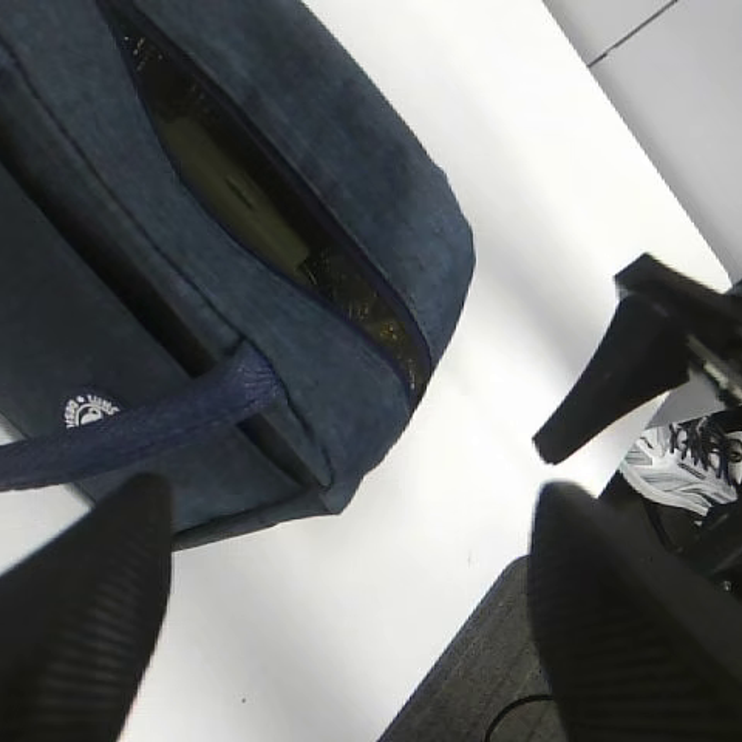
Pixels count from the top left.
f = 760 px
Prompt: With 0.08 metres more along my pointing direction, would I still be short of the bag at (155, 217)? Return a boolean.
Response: True

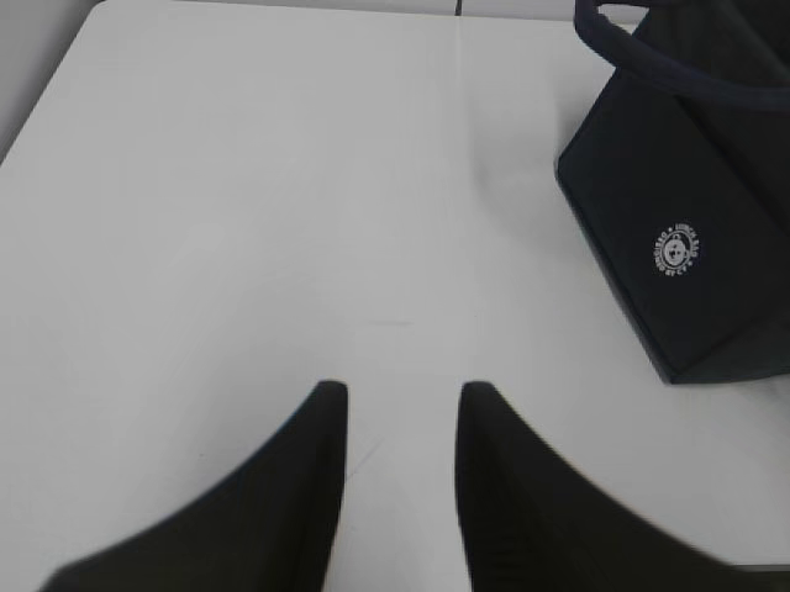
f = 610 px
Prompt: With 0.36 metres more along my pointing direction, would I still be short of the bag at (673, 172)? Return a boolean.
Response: False

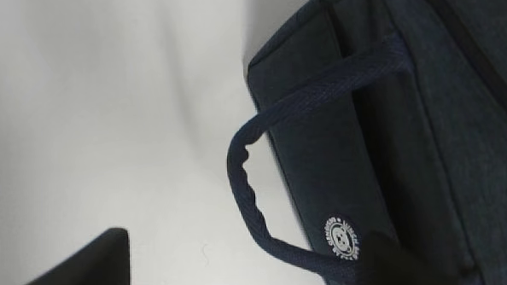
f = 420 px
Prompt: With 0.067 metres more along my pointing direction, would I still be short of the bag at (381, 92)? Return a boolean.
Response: True

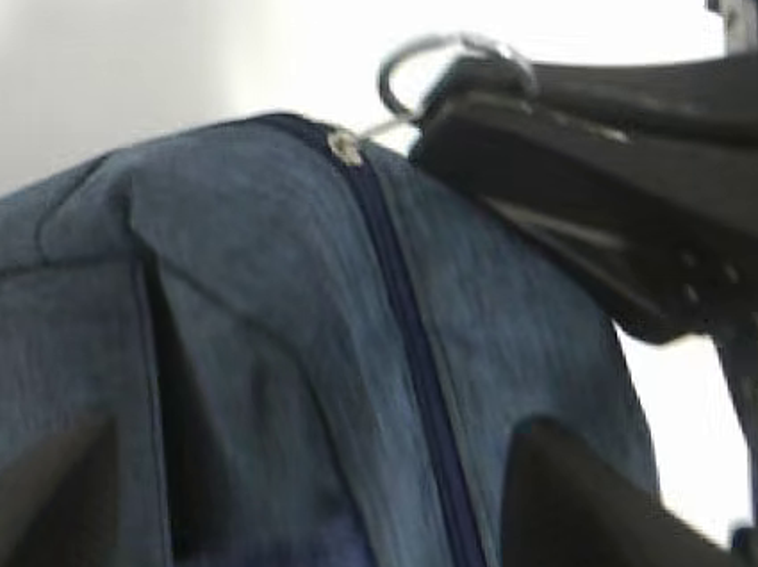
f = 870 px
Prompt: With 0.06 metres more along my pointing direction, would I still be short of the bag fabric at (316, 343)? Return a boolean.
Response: False

